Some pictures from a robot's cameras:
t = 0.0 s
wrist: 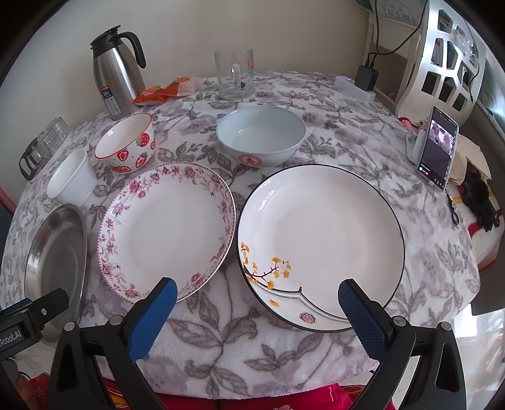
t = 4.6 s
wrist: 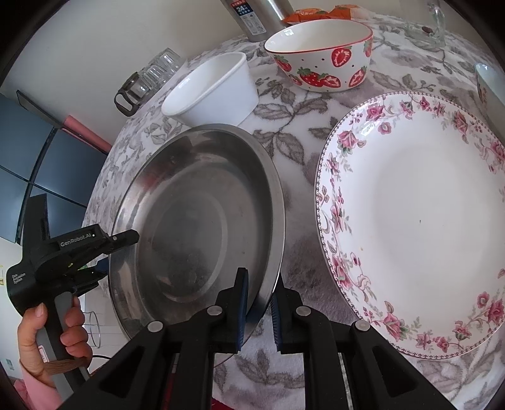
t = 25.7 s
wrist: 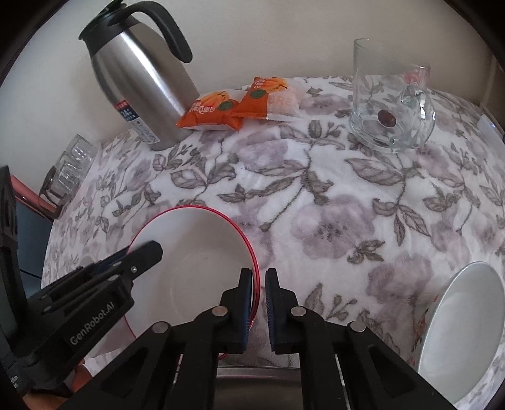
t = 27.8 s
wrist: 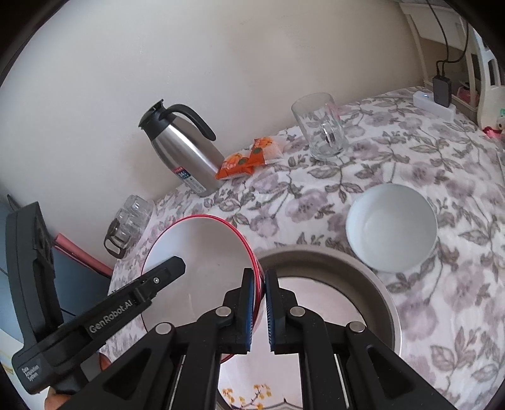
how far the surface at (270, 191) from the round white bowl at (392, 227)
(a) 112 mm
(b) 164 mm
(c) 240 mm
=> (c) 240 mm
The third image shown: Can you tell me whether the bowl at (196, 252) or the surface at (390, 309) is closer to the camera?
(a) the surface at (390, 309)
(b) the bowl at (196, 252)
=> (a) the surface at (390, 309)
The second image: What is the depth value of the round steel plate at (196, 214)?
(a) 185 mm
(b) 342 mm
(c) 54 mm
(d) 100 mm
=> (a) 185 mm
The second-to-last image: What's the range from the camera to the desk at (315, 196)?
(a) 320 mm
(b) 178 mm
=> (b) 178 mm
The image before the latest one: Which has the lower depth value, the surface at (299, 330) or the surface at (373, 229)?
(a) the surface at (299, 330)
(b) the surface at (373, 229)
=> (a) the surface at (299, 330)
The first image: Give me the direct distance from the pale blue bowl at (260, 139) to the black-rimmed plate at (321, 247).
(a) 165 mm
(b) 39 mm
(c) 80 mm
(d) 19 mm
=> (a) 165 mm
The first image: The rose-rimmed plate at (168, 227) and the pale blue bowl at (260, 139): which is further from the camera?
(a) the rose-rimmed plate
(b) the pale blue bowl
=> (b) the pale blue bowl
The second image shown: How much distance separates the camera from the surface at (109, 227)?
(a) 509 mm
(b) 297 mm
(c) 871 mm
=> (b) 297 mm
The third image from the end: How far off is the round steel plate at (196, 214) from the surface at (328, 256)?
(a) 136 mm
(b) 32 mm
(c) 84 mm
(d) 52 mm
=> (a) 136 mm
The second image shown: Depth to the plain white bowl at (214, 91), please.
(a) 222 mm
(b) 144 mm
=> (b) 144 mm
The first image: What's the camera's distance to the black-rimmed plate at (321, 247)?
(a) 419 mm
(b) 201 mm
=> (b) 201 mm
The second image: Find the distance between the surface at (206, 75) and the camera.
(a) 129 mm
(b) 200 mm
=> (b) 200 mm
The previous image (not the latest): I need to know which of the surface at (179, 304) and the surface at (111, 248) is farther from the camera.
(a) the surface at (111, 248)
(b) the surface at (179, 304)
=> (a) the surface at (111, 248)
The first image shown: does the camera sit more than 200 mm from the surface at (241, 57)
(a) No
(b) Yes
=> (b) Yes
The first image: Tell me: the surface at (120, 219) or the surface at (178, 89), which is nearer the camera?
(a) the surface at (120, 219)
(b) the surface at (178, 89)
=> (a) the surface at (120, 219)
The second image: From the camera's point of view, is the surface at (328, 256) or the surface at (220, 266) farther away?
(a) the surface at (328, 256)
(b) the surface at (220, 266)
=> (b) the surface at (220, 266)
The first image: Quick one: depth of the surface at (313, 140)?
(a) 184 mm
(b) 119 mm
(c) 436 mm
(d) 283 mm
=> (d) 283 mm
